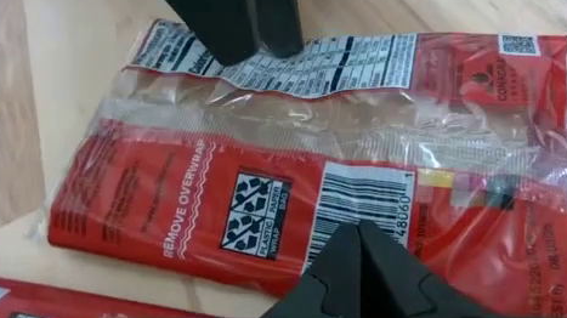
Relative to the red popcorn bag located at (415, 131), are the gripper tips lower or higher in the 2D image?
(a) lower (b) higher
a
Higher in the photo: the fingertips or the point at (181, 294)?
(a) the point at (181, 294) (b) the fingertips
b
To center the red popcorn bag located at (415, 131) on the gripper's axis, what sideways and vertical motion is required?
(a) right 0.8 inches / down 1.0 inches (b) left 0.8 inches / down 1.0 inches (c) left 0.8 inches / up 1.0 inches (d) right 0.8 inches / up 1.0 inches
d
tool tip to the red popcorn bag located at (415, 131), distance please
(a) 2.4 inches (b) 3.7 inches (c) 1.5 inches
c
